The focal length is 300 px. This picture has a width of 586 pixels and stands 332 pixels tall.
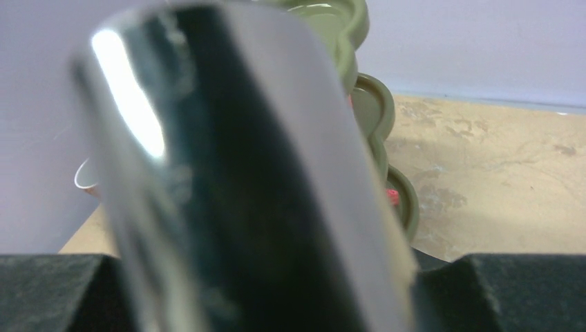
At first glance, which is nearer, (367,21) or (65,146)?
(367,21)

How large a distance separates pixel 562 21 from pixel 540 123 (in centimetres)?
13.1

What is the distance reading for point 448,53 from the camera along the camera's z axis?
1.548 ft

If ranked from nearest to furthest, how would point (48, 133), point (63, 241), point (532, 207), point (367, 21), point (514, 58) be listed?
point (367, 21)
point (532, 207)
point (514, 58)
point (48, 133)
point (63, 241)

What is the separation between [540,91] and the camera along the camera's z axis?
0.45 meters

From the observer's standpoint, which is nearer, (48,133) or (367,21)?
(367,21)

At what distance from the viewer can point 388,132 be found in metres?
0.32

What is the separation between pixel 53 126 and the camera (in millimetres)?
529

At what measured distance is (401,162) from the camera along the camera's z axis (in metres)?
0.45

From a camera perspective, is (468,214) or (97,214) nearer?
(468,214)

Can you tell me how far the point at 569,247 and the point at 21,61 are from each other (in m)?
0.80

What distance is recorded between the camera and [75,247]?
52.7 cm

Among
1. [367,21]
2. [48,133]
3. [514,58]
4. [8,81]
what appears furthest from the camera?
[48,133]

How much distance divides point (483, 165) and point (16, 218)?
0.75m

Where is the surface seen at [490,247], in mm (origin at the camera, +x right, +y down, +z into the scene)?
(224, 89, 347)

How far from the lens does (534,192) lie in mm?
369

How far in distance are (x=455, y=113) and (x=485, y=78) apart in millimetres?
76

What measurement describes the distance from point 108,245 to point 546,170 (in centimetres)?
66.9

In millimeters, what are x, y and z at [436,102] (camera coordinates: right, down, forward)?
(230, -116, 499)

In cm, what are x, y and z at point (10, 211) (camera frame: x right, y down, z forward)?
(-48.8, 6.9, 50.2)

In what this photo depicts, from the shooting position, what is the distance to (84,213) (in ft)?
1.98

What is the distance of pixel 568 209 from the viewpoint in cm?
34.8

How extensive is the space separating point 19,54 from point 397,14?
59.9cm
